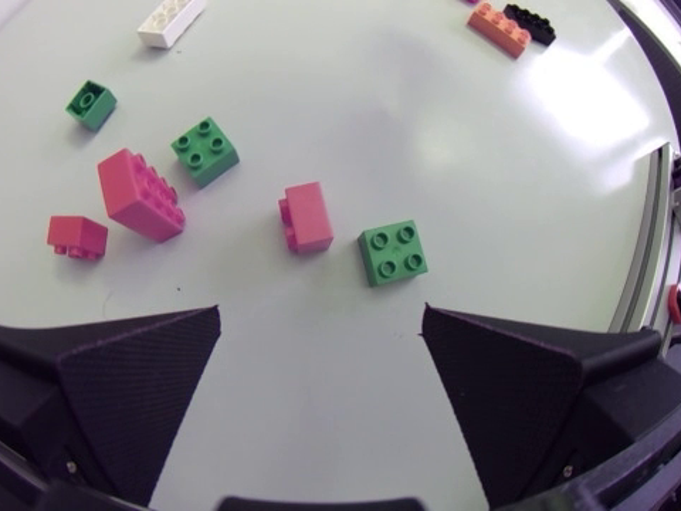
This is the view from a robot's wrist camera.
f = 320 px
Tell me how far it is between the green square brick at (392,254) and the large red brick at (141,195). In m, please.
~0.133 m.
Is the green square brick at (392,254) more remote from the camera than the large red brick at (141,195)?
Yes.
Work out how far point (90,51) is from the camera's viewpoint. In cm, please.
~19.4 cm.
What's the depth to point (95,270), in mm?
~171 mm.
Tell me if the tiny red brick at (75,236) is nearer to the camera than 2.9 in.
No.
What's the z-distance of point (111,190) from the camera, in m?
~0.121 m.
